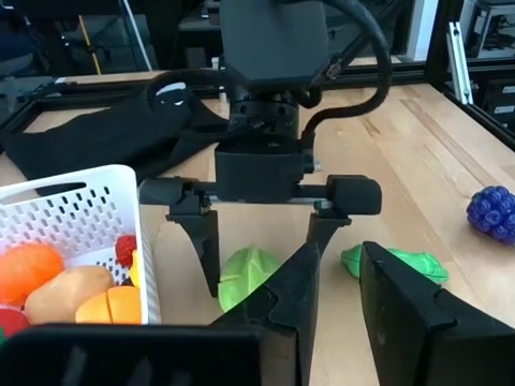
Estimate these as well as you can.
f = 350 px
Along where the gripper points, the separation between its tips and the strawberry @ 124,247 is 17.8 centimeters.
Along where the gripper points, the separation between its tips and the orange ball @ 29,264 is 14.3 centimeters.
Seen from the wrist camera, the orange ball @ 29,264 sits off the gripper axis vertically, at 9.0 centimeters down.
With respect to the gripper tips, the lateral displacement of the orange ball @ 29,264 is 23.3 centimeters to the left.
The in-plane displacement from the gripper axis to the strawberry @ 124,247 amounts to 17.3 centimeters to the left and 9.3 centimeters down.
